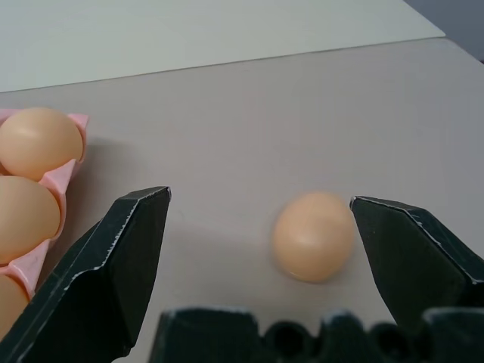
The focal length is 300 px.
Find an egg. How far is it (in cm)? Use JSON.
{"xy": [313, 236], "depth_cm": 15.1}
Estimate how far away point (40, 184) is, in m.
0.15
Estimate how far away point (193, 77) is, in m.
0.28
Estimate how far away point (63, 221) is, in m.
0.16
